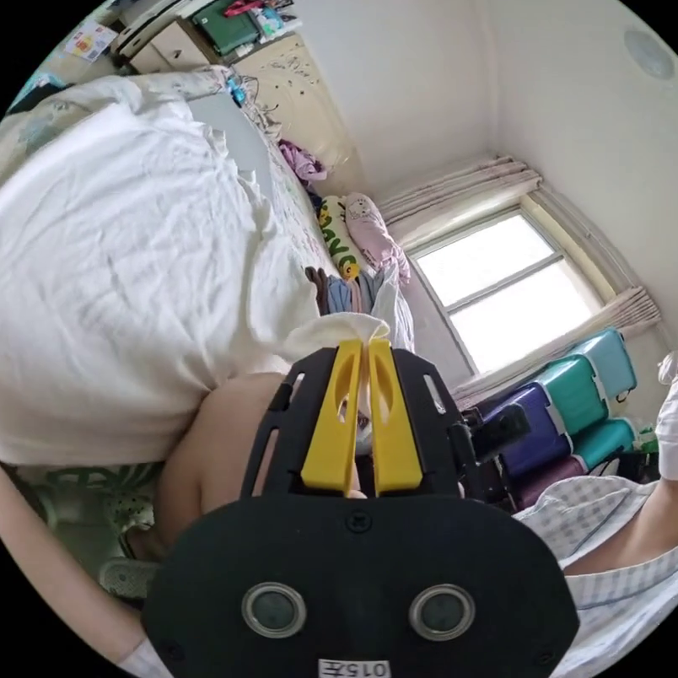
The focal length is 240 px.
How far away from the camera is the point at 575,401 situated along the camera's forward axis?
79.7cm

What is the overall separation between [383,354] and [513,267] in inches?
102.57

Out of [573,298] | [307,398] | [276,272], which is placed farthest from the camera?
[573,298]

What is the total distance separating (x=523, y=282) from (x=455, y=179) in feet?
4.507

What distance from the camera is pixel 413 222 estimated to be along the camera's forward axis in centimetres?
214.7

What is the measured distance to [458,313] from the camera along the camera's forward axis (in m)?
2.028

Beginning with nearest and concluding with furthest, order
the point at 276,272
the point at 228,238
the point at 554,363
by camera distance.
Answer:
the point at 228,238 → the point at 276,272 → the point at 554,363

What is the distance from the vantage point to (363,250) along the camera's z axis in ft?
5.253

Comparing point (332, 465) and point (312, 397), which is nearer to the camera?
point (332, 465)

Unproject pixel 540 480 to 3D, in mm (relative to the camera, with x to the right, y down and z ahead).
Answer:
(999, 738, 782)

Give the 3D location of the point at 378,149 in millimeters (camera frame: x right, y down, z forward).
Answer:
(364, -2042, 2039)

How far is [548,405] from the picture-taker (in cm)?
86.4

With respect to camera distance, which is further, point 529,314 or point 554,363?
point 529,314

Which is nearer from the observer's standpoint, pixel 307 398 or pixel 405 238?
pixel 307 398

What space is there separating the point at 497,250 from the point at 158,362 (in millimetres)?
2788

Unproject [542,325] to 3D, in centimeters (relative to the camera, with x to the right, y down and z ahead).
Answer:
(182.9, -12.1, 162.4)

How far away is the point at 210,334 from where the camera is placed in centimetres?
26.5

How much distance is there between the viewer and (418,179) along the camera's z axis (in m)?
2.362

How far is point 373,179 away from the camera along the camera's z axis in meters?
2.382

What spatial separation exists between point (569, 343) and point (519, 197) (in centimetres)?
190.6

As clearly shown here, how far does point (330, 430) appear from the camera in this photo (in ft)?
0.249

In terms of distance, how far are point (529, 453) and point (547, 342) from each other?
91.4 cm

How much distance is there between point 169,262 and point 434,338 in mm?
1916
